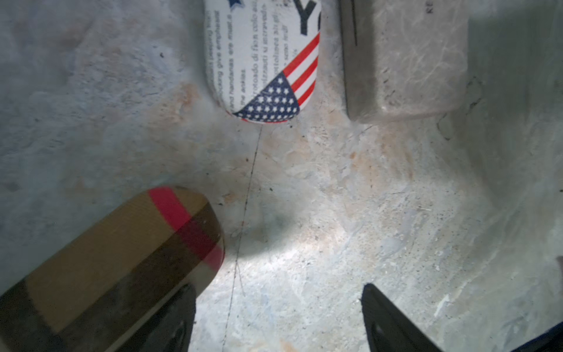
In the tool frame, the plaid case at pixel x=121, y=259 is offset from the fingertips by 7.6 cm to the left, 1.3 cm up and 0.7 cm forward.
